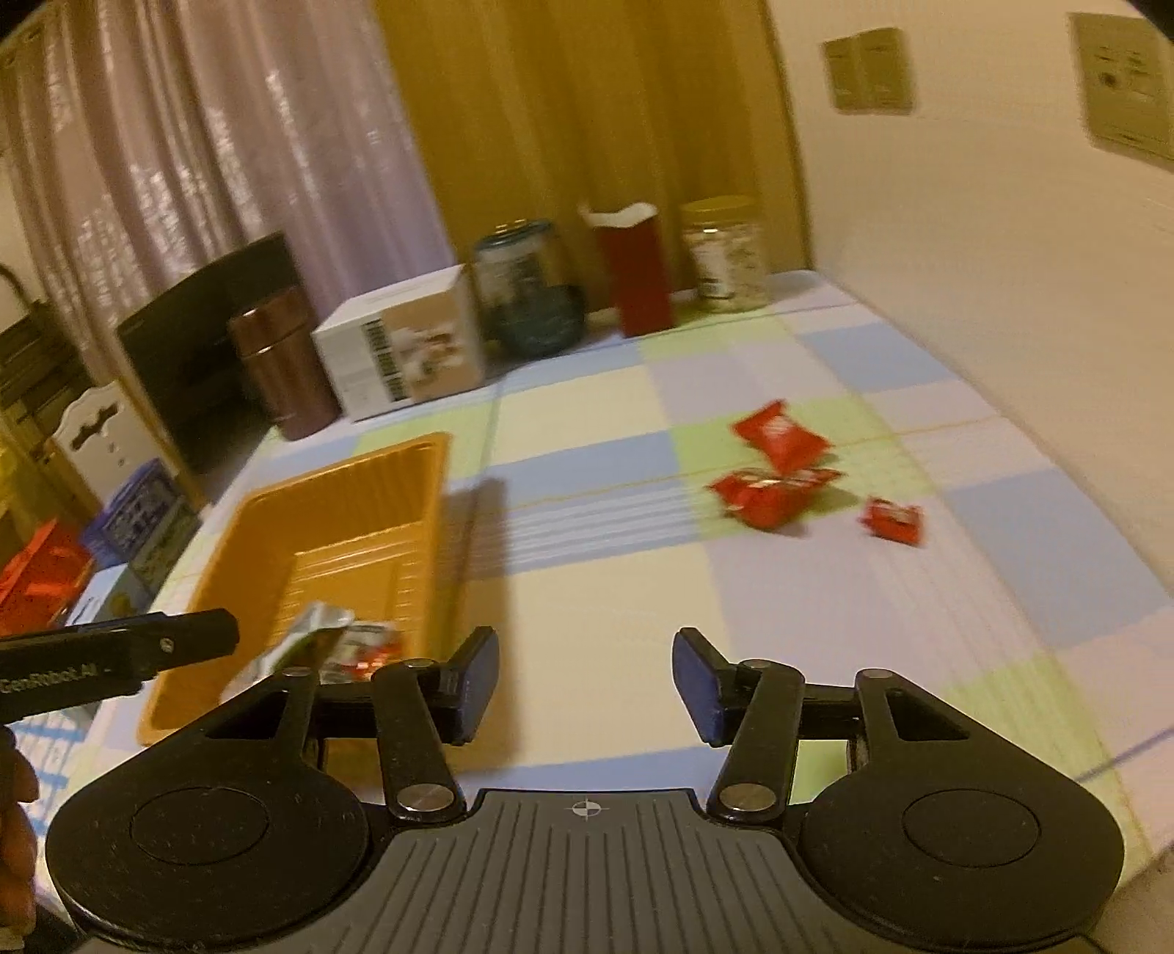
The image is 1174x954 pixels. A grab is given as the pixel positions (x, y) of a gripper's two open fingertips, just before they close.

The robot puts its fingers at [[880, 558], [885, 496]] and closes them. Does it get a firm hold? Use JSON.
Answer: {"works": true}

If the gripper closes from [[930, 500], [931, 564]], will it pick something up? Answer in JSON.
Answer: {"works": false, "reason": "misses"}

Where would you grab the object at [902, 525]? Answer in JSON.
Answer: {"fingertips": [[840, 524], [938, 522]]}

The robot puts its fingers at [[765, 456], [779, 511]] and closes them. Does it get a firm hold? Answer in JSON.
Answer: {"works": false, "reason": "finger_hits_object"}

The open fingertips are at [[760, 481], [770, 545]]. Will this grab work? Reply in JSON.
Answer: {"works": true}

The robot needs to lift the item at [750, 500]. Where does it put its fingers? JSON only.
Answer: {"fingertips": [[785, 467], [827, 533]]}

